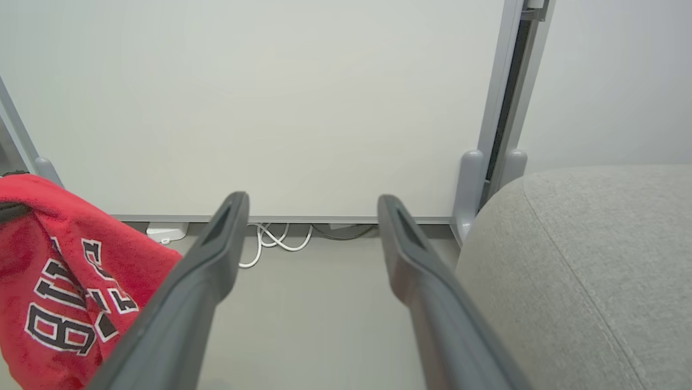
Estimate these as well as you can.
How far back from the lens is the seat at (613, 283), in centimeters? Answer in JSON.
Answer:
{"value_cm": 24.7}
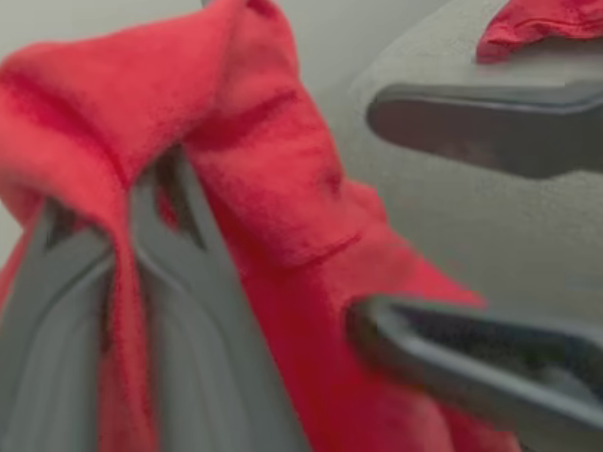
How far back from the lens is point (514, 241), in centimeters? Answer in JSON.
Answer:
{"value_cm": 53.0}
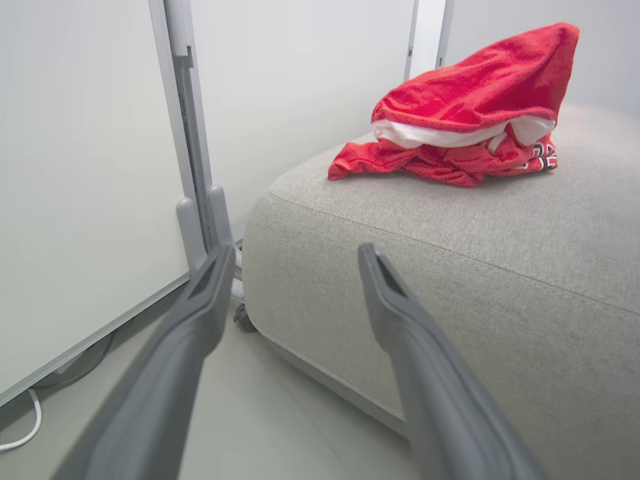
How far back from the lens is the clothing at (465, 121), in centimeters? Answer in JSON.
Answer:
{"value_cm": 33.4}
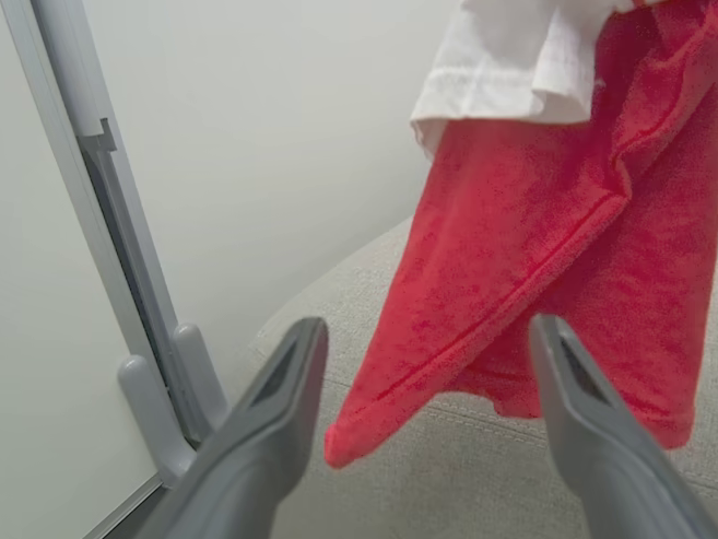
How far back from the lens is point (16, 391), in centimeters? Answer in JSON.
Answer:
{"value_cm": 57.3}
